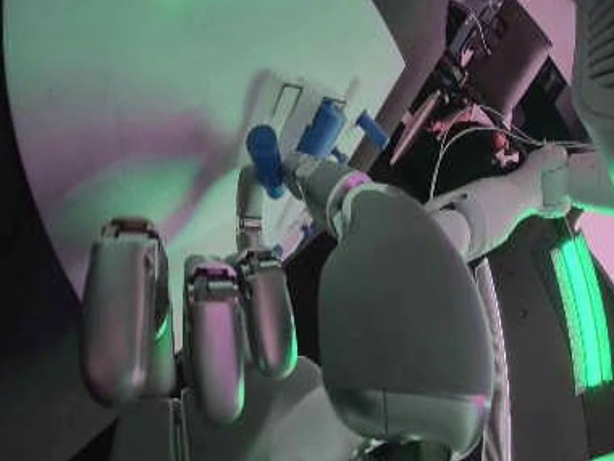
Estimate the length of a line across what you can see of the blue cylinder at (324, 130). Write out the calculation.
True size ≈ 2.2 cm
Edges: (310, 123), (338, 137)
Size in pixels = √((338 - 310)² + (137 - 123)²) = 31 px
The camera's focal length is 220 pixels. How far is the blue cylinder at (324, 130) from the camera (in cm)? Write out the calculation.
Depth = focal length · true size / size in pixels = 220 · 2.2 / 31 = 15.6 cm
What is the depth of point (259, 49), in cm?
9.2
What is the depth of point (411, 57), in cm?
26.7
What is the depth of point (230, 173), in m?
0.139
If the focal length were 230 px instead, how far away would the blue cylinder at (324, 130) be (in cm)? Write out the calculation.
Depth = focal length · true size / size in pixels = 230 · 2.2 / 31 = 16.3 cm
